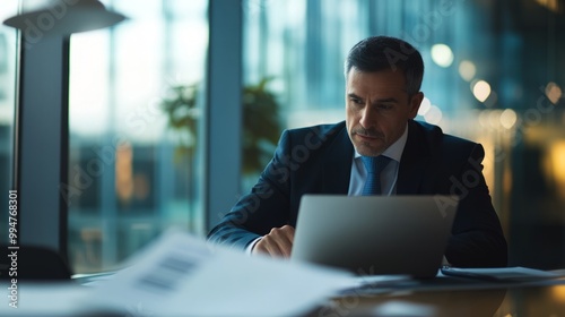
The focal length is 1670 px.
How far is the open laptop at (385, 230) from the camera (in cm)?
271.9
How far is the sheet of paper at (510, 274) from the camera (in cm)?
290.5
